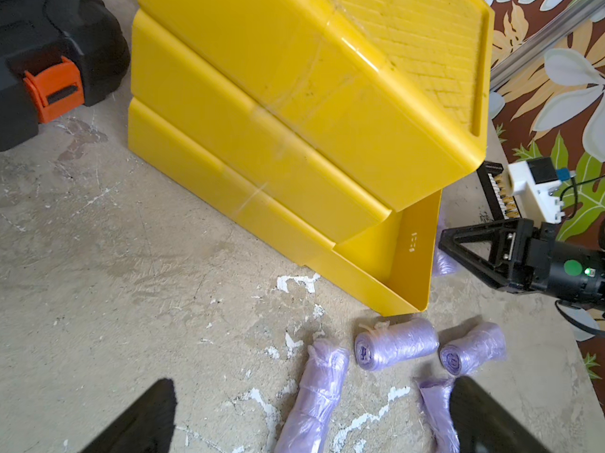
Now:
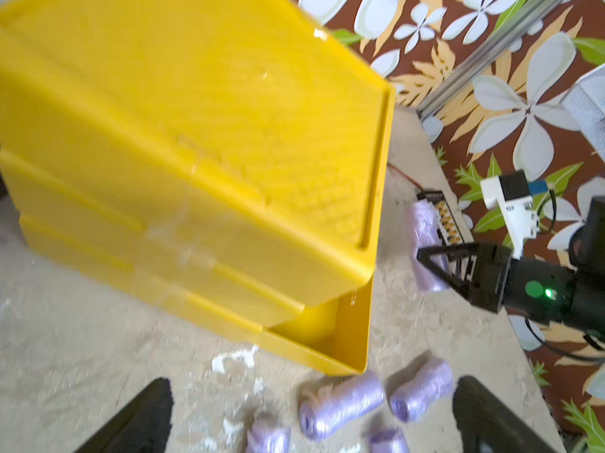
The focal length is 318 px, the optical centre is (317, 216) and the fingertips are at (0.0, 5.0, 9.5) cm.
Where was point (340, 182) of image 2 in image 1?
[448, 77]
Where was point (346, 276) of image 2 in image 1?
[454, 162]
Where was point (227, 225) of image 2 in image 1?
[344, 95]
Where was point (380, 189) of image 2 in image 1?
[485, 92]
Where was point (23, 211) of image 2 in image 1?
[135, 96]
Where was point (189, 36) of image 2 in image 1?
out of view
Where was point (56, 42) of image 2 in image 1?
out of view
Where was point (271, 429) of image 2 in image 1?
[333, 346]
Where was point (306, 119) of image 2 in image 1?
[416, 14]
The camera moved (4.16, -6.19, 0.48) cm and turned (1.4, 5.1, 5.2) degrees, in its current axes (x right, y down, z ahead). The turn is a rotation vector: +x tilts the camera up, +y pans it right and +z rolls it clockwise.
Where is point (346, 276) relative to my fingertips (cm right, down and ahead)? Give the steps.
Match in image 1: (454, 162)
Lens distortion: small
Without the rotation = (454, 162) rotated by (-1.4, -5.1, -5.2) degrees = (416, 161)
Parallax in y = 161 - 276 = -115 px
Pixels from centre = 161 - 216 = -55 px
Depth = (focal length * move down - pixels from centre * move ahead) / parallax = (318 * (-6.19) - (-55) * 0.48) / (-115) = (-1968.42 - (-26.4)) / (-115) = -1942.02 / (-115) = 16.9 cm
Right of the camera: about 1.5 cm
Down from the camera: about 3.0 cm
Offset = (right, down, depth) - fingertips = (1.5, 3.0, 16.9) - (0.0, 5.0, 9.5) = (1.5, -2.0, 7.4) cm
Would the fingertips close on that exact spot? no
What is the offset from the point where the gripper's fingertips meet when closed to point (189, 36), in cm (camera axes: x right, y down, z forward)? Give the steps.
Match in image 1: out of view, so can't triangulate
Depth: about 18.0 cm
Right of the camera: about -7.2 cm
Down from the camera: about -9.6 cm
Offset = (right, down, depth) - fingertips = (-7.2, -9.6, 18.0) - (0.0, 5.0, 9.5) = (-7.2, -14.6, 8.5) cm
Would the fingertips close on that exact spot? no
